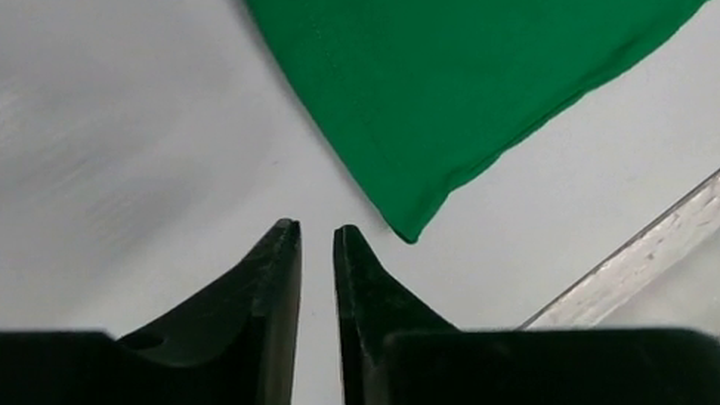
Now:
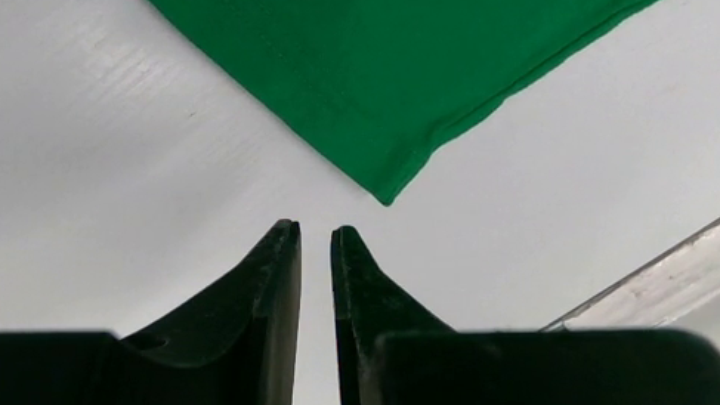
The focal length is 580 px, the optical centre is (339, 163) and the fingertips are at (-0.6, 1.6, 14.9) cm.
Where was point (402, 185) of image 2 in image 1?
[425, 224]
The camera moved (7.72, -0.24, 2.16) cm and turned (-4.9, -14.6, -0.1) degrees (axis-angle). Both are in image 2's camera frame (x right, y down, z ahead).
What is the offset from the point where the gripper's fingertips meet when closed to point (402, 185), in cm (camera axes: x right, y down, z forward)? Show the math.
Match in image 1: (425, 224)
Lens distortion: small
Corrected for the turn = (425, 224) rotated by (4.9, 14.6, 0.1) degrees = (585, 177)
Shift in x = 585 − 402 = 183 px
Pixels from centre = 585 − 339 = 246 px
Depth = (focal length × move right − pixels from centre × move ahead) / shift = (580 × 7.72 − 246 × 2.16) / 183 = (4477.6 − 531.36) / 183 = 3946.24 / 183 = 21.6 cm
Right of the camera = (x − centre x) × depth / focal length = (402 − 339) × 21.6 / 580 = 2.3 cm
Down from the camera = (y − centre y) × depth / focal length = (185 − 163) × 21.6 / 580 = 0.8 cm
From the fingertips = (right, down, depth) − fingertips = (2.3, 0.8, 21.6) − (-0.6, 1.6, 14.9) = (2.9, -0.8, 6.7) cm
Would closing now pinch that exact spot? no
